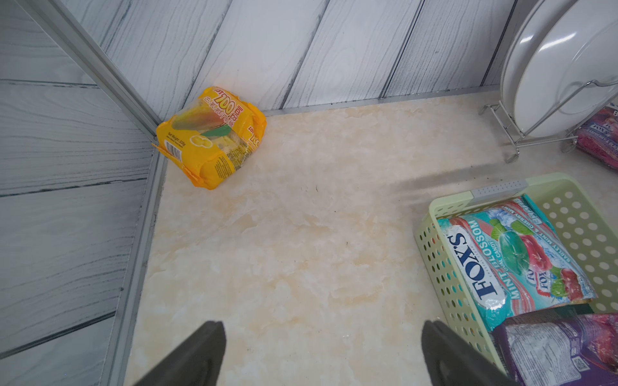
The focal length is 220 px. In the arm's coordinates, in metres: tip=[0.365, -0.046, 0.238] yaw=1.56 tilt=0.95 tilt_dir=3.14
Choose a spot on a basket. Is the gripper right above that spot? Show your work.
Basket: pixel (561, 197)
Where the gripper would land: (318, 325)
Error right in the image: about 0.344 m
Error up in the image: about 0.150 m
Image right, in the arm's axes = (cos(yaw), sin(yaw)) = (cos(1.56), sin(1.56)) = (0.011, 1.000)
Image up, in the arm's axes = (-sin(yaw), cos(yaw)) = (-1.000, 0.011)
Move = error right * image right + error up * image up = 0.344 * (0.011, 1.000) + 0.150 * (-1.000, 0.011) = (-0.146, 0.346) m
New position = tip + move = (0.365, -0.046) + (-0.146, 0.346) = (0.219, 0.300) m
Length of the move = sqrt((-0.146)^2 + 0.346^2) = 0.376 m
Lined up (within 0.02 m)? 0.376 >= 0.02, so no
